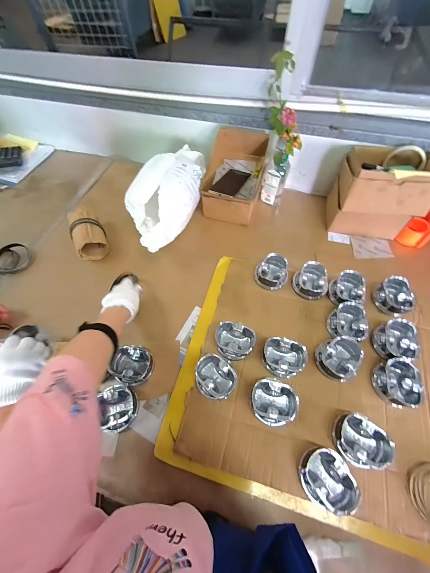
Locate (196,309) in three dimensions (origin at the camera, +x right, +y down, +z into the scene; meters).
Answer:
(-0.048, 0.059, 0.604)

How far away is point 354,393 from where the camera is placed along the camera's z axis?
0.489 m

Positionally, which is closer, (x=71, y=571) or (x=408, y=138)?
(x=71, y=571)

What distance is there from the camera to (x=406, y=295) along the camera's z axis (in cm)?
55.3

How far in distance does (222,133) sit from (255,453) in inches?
31.53

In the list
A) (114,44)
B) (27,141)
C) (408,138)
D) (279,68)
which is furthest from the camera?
(114,44)

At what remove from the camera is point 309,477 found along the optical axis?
39.2 cm

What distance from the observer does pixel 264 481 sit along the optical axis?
1.375 feet

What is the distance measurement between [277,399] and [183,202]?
1.675 feet

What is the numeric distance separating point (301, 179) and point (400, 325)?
0.501 m

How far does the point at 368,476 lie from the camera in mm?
420

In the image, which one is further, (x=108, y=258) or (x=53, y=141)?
(x=53, y=141)

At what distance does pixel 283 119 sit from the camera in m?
0.536

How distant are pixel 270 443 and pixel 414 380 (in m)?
0.311

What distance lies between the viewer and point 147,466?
0.435m

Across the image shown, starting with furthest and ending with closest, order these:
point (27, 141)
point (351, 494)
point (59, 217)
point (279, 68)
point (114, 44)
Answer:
point (114, 44)
point (27, 141)
point (59, 217)
point (279, 68)
point (351, 494)

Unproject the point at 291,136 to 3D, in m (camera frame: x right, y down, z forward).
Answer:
(0.188, -0.371, 0.580)

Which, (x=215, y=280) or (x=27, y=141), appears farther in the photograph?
(x=27, y=141)

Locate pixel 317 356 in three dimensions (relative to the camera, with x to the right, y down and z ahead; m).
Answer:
(0.225, 0.153, 0.514)

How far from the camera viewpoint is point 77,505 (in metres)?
0.208

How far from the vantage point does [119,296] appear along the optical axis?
518mm

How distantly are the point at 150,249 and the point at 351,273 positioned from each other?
0.482m

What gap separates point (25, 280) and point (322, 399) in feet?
2.631
